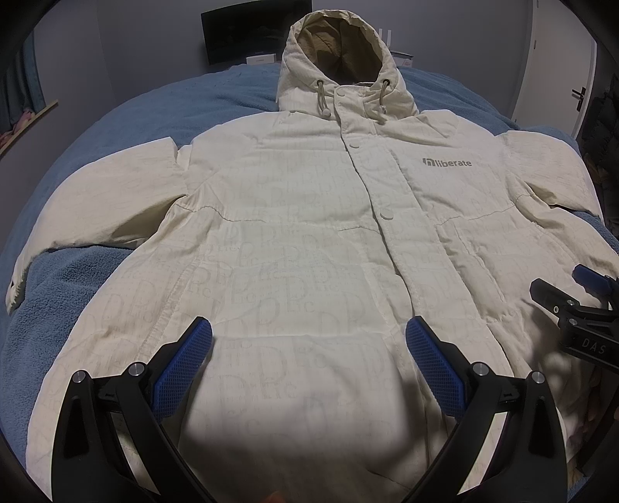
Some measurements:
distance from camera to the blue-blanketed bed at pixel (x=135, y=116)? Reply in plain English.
The camera sees the blue-blanketed bed at pixel (x=135, y=116) at a depth of 48.6 cm.

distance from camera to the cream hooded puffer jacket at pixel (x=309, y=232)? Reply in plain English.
The camera sees the cream hooded puffer jacket at pixel (x=309, y=232) at a depth of 22.1 cm.

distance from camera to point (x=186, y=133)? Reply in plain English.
The camera sees point (x=186, y=133) at a depth of 36.9 cm.

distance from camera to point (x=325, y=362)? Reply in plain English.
The camera sees point (x=325, y=362) at a depth of 11.7 cm.

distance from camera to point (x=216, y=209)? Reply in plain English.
The camera sees point (x=216, y=209) at a depth of 23.4 cm.

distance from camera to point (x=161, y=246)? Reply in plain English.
The camera sees point (x=161, y=246) at a depth of 17.7 cm.

